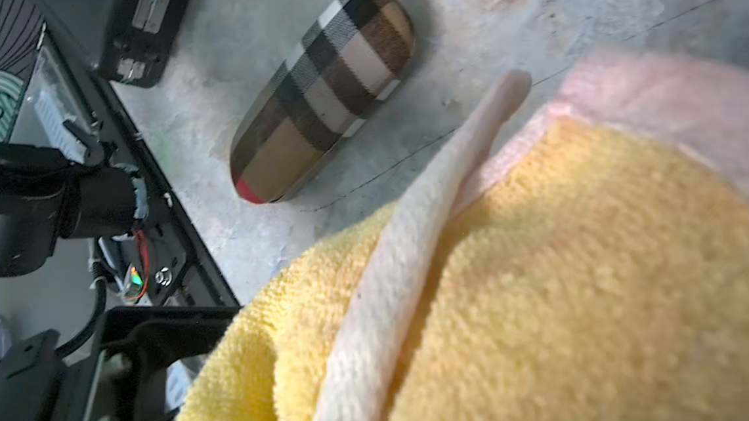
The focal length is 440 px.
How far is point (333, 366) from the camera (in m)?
0.078
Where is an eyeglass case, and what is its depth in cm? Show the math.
Pixel: (323, 95)
Opposite edges: (237, 193), (400, 2)
Apparent size = sqrt((400 - 237)^2 + (193 - 2)^2) = 251 px
Real size ≈ 16.2 cm
Depth = focal length * real size / apparent size = 440 * 16.2 / 251 = 28.4 cm
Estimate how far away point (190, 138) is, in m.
0.409
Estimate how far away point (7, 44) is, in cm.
59.3
